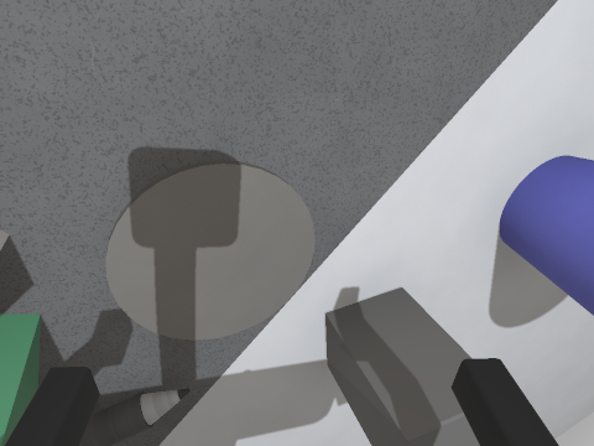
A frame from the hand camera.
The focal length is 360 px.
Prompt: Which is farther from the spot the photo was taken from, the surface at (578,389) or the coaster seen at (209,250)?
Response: surface at (578,389)

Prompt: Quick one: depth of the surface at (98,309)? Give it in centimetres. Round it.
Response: 15

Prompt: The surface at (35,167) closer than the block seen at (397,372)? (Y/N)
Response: Y

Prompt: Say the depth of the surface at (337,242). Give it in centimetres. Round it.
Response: 19

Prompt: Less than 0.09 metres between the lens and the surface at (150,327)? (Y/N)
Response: N

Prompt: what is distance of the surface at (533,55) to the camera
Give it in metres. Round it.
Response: 0.18

